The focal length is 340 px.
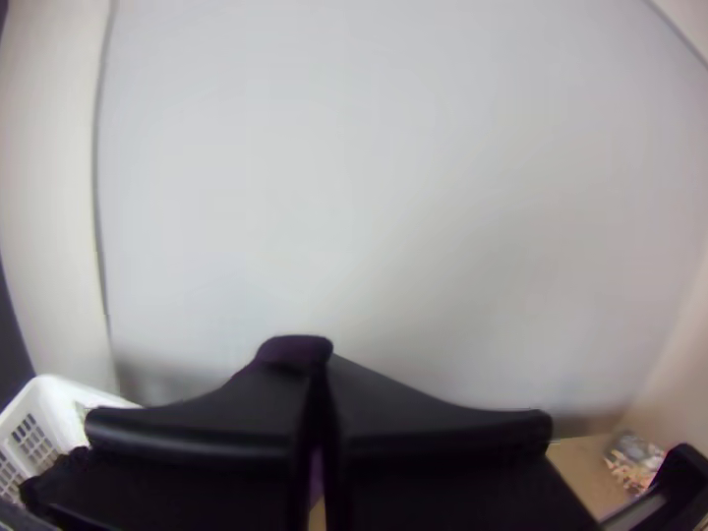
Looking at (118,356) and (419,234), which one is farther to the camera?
(118,356)

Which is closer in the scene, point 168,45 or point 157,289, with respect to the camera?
point 168,45

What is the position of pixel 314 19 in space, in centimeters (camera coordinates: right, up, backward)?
(-6.1, 46.4, -51.3)

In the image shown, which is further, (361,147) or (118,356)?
(118,356)

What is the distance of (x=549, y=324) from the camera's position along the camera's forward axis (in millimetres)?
752

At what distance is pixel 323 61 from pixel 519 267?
58.9 cm

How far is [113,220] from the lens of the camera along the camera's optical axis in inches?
26.04

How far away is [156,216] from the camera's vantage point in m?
0.660

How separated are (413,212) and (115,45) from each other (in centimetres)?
77.2

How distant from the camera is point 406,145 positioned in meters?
0.607

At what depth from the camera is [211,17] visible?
501 millimetres

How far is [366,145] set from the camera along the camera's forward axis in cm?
60.8

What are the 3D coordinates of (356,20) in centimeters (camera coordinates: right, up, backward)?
(1.8, 45.7, -51.3)

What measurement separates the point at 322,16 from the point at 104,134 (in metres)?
0.548

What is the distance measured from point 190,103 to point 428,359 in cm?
78.1

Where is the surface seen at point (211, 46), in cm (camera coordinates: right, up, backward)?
(-26.8, 44.0, -52.8)

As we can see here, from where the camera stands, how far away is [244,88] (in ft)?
1.857

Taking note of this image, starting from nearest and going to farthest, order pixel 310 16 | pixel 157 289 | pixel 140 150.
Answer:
pixel 310 16
pixel 140 150
pixel 157 289

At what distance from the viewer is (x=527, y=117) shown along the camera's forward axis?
0.574 metres

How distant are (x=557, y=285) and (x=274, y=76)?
768 millimetres

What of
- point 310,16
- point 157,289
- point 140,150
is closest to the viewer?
point 310,16

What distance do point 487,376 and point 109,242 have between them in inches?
40.28

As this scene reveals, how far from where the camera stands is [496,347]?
0.774 meters
